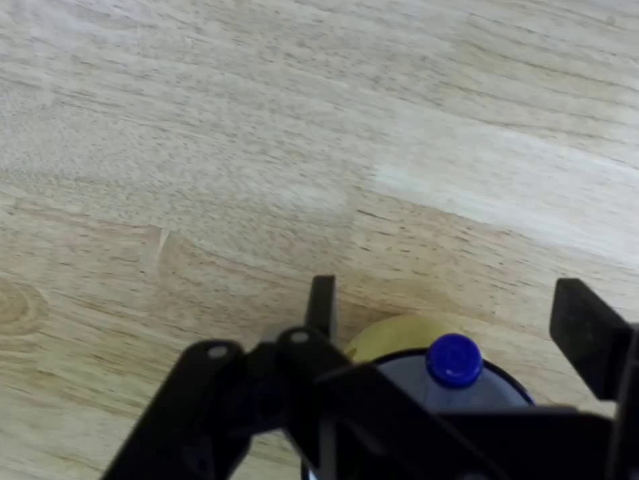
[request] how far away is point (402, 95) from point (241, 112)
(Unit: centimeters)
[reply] Measured in 3D, the distance from point (241, 112) to point (402, 95) is 8.7 cm.
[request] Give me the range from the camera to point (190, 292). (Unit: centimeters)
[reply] Along the camera's viewing axis, point (190, 292) is 27.9 cm out.
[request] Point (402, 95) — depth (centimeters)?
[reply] The scene depth at point (402, 95) is 25.8 cm.
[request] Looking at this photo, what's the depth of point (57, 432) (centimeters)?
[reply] The scene depth at point (57, 432) is 29.5 cm.
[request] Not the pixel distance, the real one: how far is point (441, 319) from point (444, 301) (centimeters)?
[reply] In the real scene, point (441, 319) and point (444, 301) are separated by 1.0 cm, point to point.
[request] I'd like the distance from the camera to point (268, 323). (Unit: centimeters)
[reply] Point (268, 323) sits 27.6 cm from the camera.
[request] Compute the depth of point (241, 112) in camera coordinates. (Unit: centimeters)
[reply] In camera coordinates, point (241, 112) has a depth of 26.8 cm.
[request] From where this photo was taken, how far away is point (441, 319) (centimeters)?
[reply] The estimated depth of point (441, 319) from the camera is 26.5 cm.
